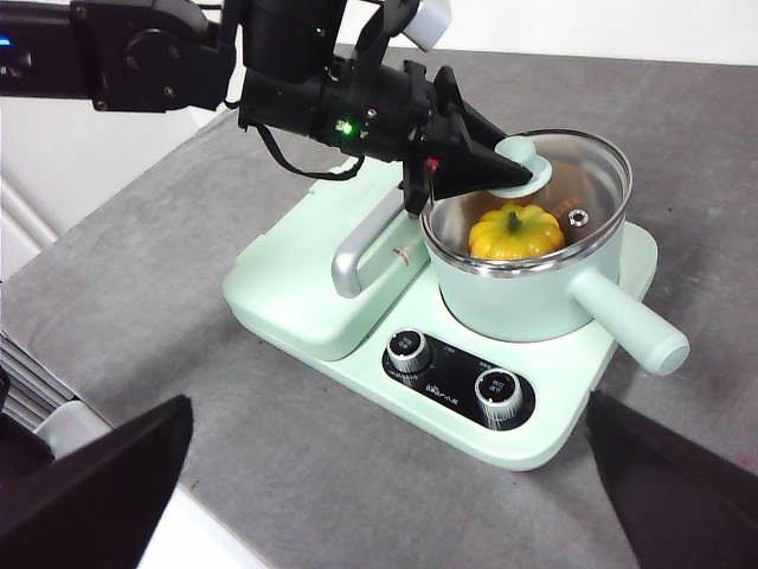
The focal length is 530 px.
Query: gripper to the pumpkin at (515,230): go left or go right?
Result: Right.
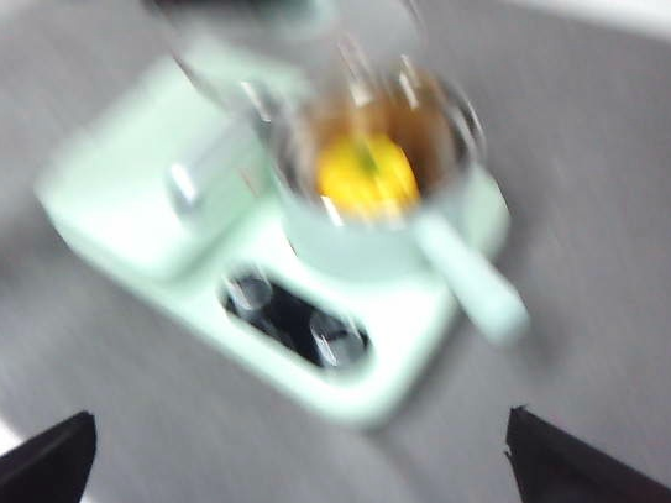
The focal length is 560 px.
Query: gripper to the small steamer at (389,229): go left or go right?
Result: Right.
